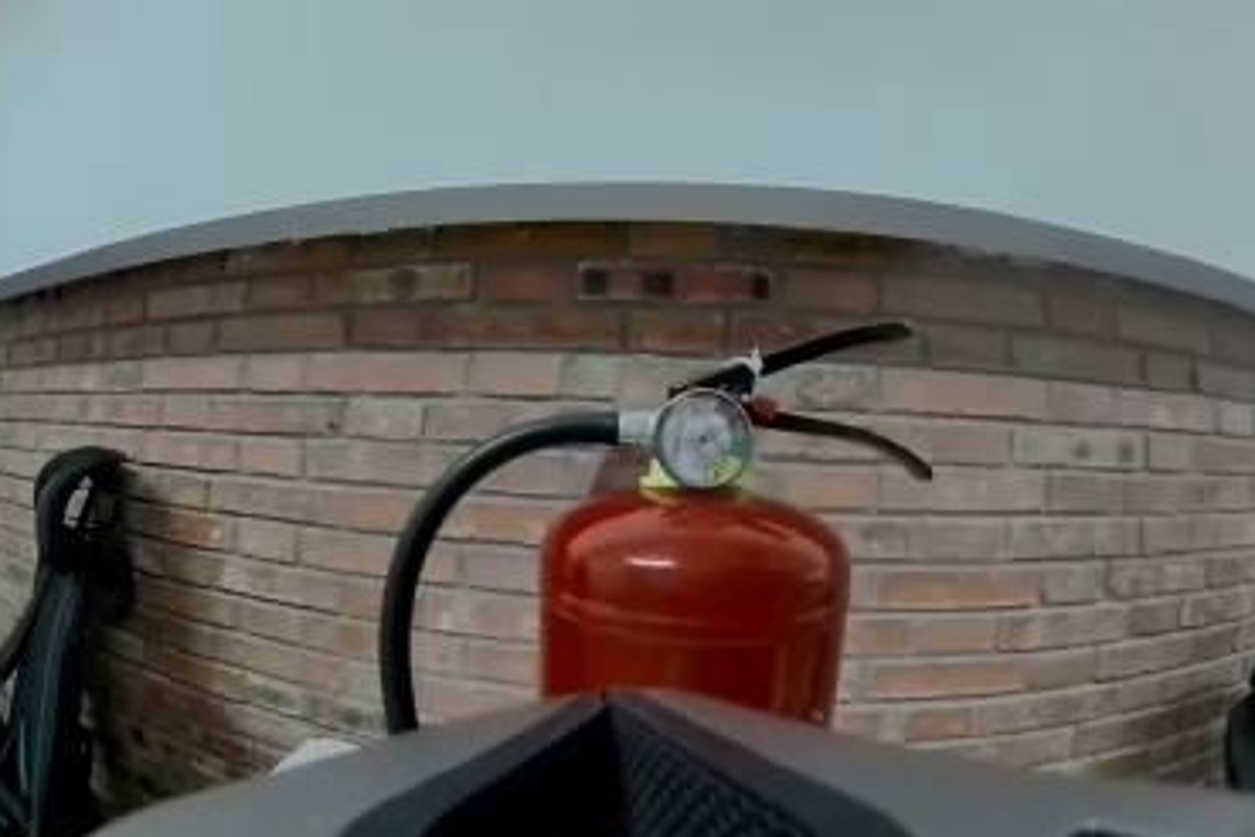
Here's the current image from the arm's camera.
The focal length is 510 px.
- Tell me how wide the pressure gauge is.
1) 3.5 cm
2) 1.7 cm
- 1)
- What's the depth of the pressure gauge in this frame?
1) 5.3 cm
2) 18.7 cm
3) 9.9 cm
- 2)
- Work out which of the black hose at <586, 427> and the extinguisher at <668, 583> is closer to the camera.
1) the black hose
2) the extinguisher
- 2)
